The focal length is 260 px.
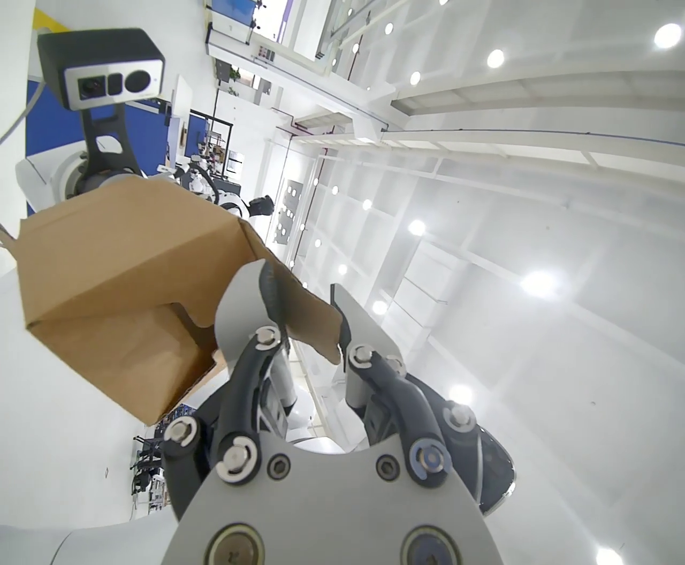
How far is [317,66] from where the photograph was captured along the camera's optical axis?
5645mm

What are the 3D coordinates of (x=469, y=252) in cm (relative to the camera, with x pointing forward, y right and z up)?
(478.2, 257.0, 70.5)

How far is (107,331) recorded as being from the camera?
0.10 metres

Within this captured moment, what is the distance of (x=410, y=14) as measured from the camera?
487.8 centimetres

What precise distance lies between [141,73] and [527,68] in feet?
18.11

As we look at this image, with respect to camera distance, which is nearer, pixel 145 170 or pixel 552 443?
pixel 145 170

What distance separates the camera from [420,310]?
18.264ft

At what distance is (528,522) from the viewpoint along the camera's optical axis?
110.22 inches

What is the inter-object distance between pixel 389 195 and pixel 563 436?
17.858ft

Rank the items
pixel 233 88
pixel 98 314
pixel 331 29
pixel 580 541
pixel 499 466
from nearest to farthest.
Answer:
pixel 98 314 → pixel 499 466 → pixel 580 541 → pixel 331 29 → pixel 233 88

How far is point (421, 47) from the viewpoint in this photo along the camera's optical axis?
488.5 centimetres

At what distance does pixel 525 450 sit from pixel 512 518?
85.5 centimetres

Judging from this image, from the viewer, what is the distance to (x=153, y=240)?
10.0 centimetres

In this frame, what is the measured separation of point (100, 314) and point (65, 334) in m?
0.01

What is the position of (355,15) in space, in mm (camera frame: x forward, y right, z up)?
(5145, 476, 5918)

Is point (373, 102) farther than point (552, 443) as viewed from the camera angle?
Yes

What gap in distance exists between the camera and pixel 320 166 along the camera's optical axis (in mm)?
7915

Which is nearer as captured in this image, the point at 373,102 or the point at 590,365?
the point at 590,365

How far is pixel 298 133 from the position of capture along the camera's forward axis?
25.210ft

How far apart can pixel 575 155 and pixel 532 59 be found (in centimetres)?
157.6

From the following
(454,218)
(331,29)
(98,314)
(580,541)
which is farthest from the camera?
(331,29)

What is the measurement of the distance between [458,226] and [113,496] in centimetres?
737.5

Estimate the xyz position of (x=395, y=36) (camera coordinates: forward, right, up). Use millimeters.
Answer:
(5277, 1365, 5564)
